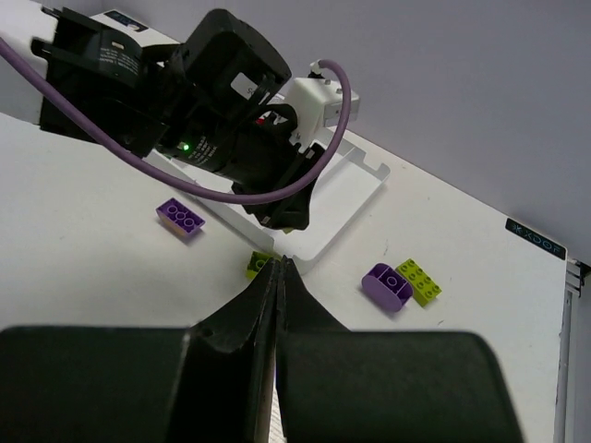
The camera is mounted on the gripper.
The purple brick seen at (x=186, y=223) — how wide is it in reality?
0.038 meters.

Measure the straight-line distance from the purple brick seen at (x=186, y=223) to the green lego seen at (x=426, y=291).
0.345 meters.

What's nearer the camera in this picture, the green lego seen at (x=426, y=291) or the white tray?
The green lego.

